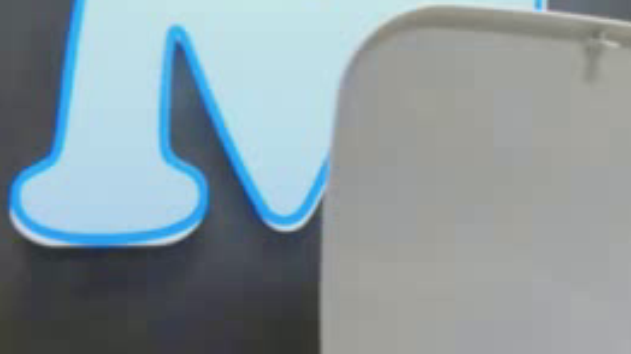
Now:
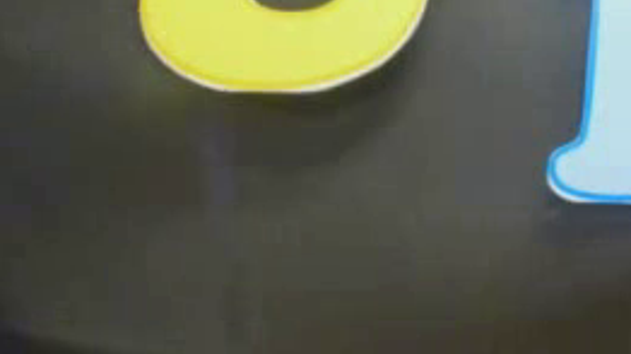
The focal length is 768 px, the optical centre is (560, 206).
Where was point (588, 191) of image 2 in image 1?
[64, 229]
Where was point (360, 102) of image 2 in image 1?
out of view
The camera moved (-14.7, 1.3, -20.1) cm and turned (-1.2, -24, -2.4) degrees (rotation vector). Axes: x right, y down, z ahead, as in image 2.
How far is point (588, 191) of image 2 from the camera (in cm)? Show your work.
Match in image 1: (64, 229)
Lens distortion: too large to triangulate
Depth by eye ≈ 74.5 cm
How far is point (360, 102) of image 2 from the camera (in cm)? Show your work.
Match in image 1: out of view, so can't triangulate
Depth by eye ≈ 73.7 cm
